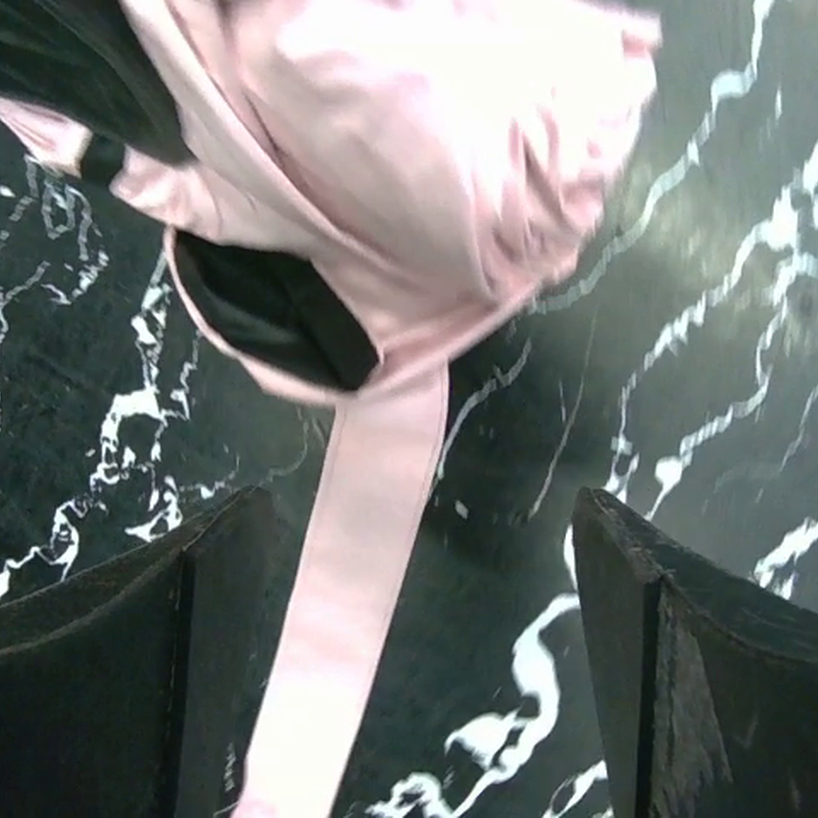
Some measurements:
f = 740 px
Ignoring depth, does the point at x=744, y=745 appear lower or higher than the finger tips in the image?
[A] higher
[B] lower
[B]
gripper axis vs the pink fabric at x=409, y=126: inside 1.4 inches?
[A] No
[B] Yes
[A]
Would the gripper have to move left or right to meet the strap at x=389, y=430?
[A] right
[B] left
[B]
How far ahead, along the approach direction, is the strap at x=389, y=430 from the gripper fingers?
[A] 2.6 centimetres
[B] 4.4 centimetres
[B]
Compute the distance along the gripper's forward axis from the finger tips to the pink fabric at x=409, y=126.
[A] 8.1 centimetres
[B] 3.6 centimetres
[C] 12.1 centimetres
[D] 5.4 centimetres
[B]
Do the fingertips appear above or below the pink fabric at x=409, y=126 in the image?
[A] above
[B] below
[B]
